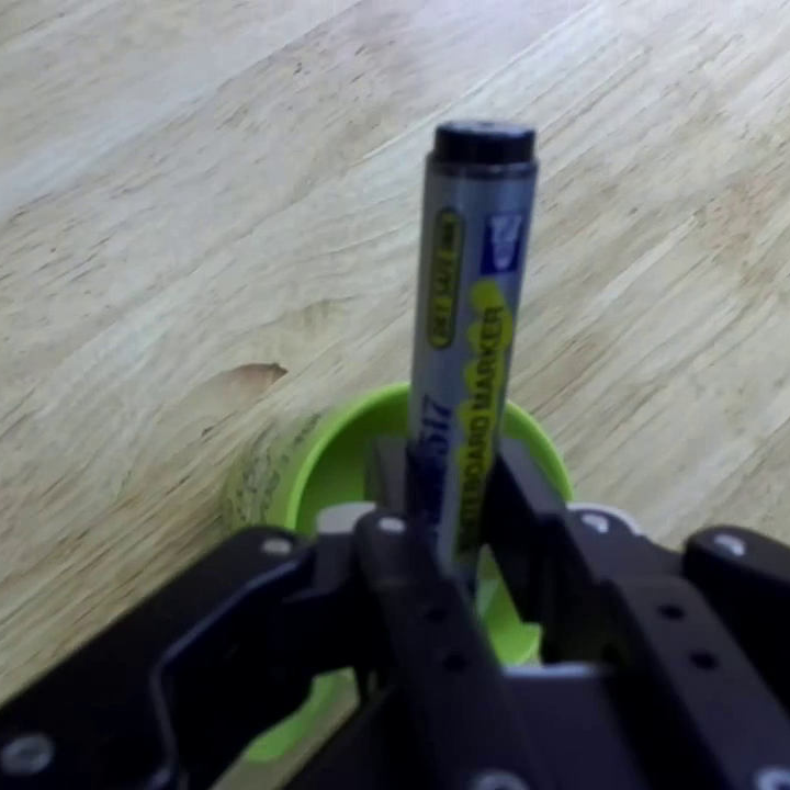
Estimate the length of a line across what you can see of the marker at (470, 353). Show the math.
Actual size: about 1.7 cm
Edge pixels: (412, 346), (509, 358)
Apparent size = sqrt((509 - 412)^2 + (358 - 346)^2) = 98 px
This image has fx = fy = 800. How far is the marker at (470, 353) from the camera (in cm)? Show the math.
Depth = focal length * actual size / apparent size = 800 * 1.7 / 98 = 13.9 cm
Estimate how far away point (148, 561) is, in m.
0.285
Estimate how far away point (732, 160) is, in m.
0.367
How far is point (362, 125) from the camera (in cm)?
31.8
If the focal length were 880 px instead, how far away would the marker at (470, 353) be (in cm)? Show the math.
Depth = focal length * actual size / apparent size = 880 * 1.7 / 98 = 15.3 cm
